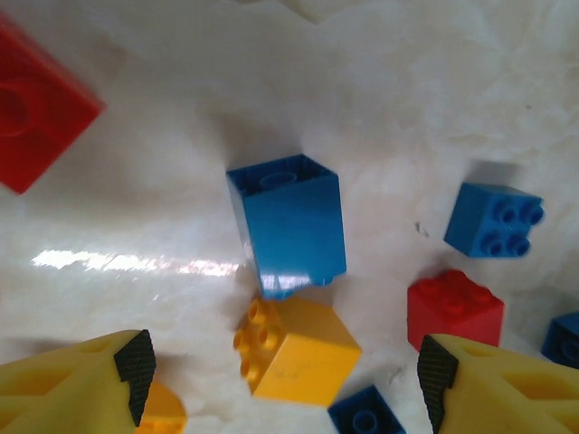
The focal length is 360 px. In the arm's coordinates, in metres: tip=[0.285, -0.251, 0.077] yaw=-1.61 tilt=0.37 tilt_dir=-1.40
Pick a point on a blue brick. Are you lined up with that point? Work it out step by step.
Blue brick: at (289, 226)
Going straight down, the gripper lands at: (254, 288)
Offset right in the image ≈ 0.011 m
Offset up in the image ≈ 0.022 m
Image right, in the arm's axes = (cos(yaw), sin(yaw)) = (cos(-1.61), sin(-1.61)) = (-0.039, -0.999)
Image up, in the arm's axes = (-sin(yaw), cos(yaw)) = (0.999, -0.039)
Move = offset right × image right + offset up × image up = 0.011 × (-0.039, -0.999) + 0.022 × (0.999, -0.039) = (0.022, -0.012) m
Target = tip + move = (0.285, -0.251) + (0.022, -0.012) = (0.307, -0.263) m
Length of the move = √(0.022² + (-0.012)²) = 0.025 m
Lined up (within 0.02 m)? 0.025 ≥ 0.02, so no
